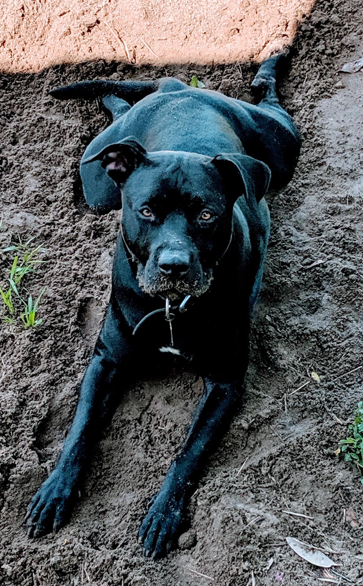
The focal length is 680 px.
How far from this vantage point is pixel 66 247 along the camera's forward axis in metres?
3.99

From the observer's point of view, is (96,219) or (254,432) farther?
(96,219)

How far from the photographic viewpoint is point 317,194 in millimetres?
4180

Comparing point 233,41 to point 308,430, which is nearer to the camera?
point 308,430

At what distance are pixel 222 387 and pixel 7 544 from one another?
1.18 meters

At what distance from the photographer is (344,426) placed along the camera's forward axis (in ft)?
10.6

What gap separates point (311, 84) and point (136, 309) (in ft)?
7.94

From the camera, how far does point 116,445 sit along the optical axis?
127 inches

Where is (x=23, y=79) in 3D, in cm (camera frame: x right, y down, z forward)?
(-109, -147, 468)

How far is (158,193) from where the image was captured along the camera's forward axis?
8.89ft

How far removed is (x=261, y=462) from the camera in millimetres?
3106

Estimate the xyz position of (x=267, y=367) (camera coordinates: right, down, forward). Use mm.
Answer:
(445, 383, 3510)

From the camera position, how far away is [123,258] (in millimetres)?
3099

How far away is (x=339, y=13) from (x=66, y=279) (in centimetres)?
282

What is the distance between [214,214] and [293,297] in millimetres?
1191

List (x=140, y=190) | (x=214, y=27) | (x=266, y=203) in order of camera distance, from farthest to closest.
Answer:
(x=214, y=27) → (x=266, y=203) → (x=140, y=190)

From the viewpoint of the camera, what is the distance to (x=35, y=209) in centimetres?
414

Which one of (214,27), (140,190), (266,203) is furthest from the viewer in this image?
(214,27)

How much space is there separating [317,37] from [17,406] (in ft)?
10.8

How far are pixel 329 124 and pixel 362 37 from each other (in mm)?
780

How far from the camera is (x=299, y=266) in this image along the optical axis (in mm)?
3893

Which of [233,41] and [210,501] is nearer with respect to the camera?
[210,501]

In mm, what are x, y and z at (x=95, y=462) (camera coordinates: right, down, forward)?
(-399, 788, 3156)
